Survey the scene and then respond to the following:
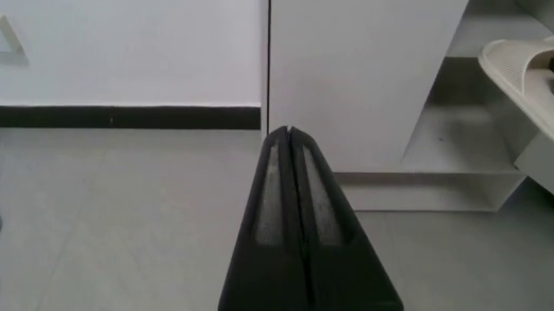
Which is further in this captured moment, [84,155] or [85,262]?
[84,155]

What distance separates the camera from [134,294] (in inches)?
23.46

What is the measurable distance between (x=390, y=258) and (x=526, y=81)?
0.395 m

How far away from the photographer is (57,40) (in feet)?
2.205

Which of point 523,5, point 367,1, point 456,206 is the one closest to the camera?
point 367,1

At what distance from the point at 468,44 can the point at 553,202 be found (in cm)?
47.2

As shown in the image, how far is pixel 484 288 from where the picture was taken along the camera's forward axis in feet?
2.115

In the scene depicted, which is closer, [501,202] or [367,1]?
[367,1]

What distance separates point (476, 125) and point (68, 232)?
84.0 centimetres

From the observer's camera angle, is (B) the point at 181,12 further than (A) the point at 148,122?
No

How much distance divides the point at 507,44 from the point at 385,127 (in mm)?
188

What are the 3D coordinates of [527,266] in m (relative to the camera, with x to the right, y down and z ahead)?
(0.477, 0.213, 0.675)

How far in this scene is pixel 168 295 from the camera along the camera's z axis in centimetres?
59.7

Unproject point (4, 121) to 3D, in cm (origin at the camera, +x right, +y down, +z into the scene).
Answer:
(-65.1, -8.1, 78.4)

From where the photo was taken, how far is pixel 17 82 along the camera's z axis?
73.0cm

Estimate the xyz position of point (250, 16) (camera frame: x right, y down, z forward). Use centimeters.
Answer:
(-5.2, -26.7, 65.7)

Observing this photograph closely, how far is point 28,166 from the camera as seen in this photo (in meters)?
0.746

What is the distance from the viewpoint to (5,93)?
749 mm

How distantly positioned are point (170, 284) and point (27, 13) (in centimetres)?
58.4

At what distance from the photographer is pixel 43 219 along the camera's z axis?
0.674 m

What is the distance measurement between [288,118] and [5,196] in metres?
0.635

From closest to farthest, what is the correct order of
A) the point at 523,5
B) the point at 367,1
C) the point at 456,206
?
the point at 367,1
the point at 523,5
the point at 456,206

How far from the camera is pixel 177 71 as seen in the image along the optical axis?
733 millimetres
